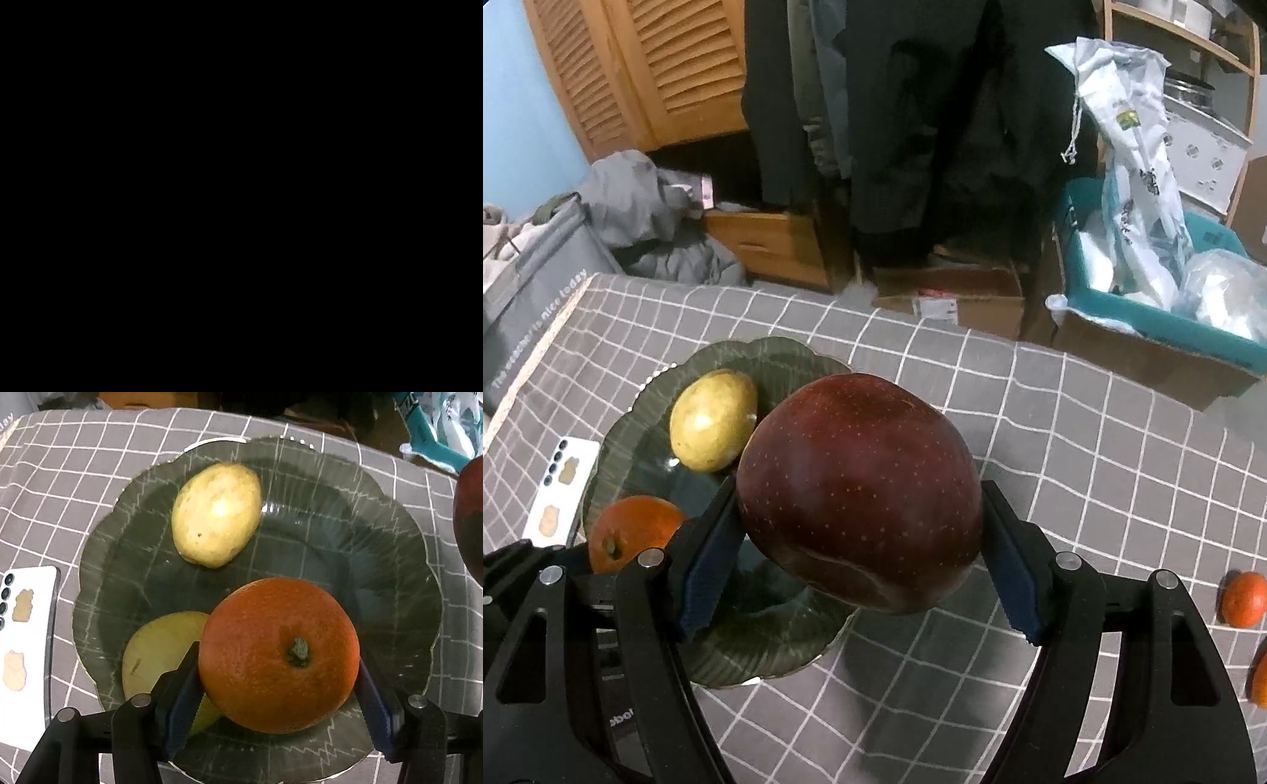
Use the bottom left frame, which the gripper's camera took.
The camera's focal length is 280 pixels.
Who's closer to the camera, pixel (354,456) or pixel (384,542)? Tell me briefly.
Pixel (384,542) is nearer the lens.
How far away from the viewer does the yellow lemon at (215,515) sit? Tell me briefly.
The camera is 16.8 centimeters from the yellow lemon at (215,515).
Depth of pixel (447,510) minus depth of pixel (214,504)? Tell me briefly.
Estimated 4.8 centimeters.
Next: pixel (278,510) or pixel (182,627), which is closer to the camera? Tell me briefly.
Closer: pixel (182,627)
